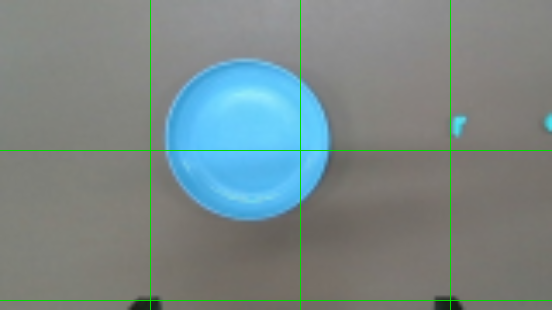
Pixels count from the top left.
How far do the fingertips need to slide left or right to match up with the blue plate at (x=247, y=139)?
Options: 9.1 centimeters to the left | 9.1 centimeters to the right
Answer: 9.1 centimeters to the left
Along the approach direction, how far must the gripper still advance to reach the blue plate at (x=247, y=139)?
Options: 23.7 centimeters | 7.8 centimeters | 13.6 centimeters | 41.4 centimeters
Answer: 41.4 centimeters
